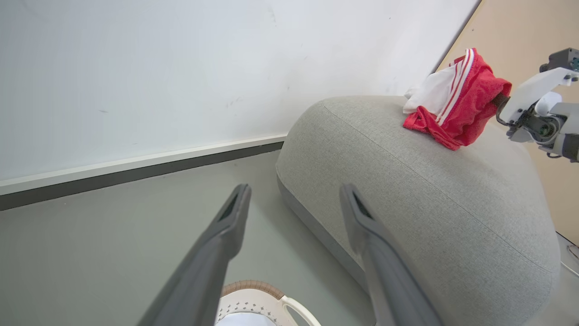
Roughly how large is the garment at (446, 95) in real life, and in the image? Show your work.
Actual size ~ 13.9 cm
Endpoints: (428, 77), (482, 130)
Apparent size = sqrt((482 - 428)**2 + (130 - 77)**2) = 76 px
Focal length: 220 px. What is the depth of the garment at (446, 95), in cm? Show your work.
Distance = focal length * actual size / apparent size = 220 * 13.9 / 76 = 40.2 cm
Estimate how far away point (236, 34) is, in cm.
49.7
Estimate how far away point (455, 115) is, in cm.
39.6
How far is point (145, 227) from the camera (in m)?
0.481
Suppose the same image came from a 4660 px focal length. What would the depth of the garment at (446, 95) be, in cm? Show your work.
Distance = focal length * actual size / apparent size = 4660 * 13.9 / 76 = 852.3 cm
